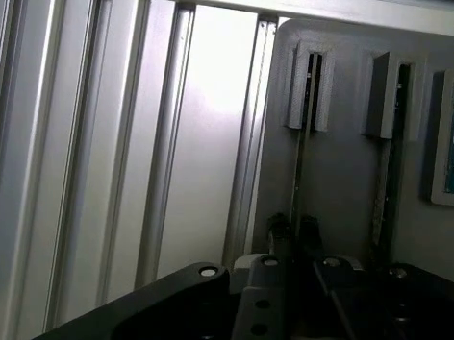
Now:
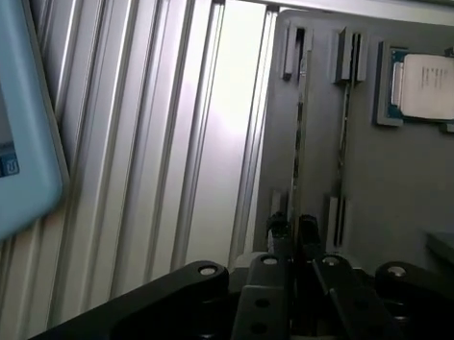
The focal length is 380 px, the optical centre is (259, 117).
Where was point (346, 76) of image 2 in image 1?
[389, 132]
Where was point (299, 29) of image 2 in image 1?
[314, 53]
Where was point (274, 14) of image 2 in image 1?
[270, 27]
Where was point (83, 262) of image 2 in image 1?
out of view
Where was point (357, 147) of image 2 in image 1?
[398, 234]
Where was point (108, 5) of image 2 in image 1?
[19, 9]
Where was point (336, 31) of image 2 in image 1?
[368, 55]
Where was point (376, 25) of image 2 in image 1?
[429, 45]
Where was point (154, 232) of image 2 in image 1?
out of view
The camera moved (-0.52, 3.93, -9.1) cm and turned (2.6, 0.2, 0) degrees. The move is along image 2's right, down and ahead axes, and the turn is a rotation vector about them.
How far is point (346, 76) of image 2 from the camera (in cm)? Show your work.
Match in image 1: (389, 132)
Lens distortion: small
Corrected for the turn = (389, 132) rotated by (-2.6, -0.2, 0) degrees = (388, 149)
Parallax in y = 149 - 76 = 73 px
Pixels from centre = 149 - 117 = 32 px
Depth = (focal length * move down - pixels from centre * move ahead) / parallax = (380 * 3.93 - 32 * (-9.1)) / 73 = (1493.4 - (-291.2)) / 73 = 1784.6 / 73 = 24.4 cm
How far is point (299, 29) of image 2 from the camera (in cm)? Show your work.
Match in image 1: (314, 53)
Lens distortion: small
Corrected for the turn = (314, 53) rotated by (-2.6, -0.2, 0) degrees = (312, 71)
Parallax in y = 71 - 29 = 42 px
Pixels from centre = 71 - 117 = -46 px
Depth = (focal length * move down - pixels from centre * move ahead) / parallax = (380 * 3.93 - (-46) * (-9.1)) / 42 = (1493.4 - 418.6) / 42 = 1074.8 / 42 = 25.6 cm
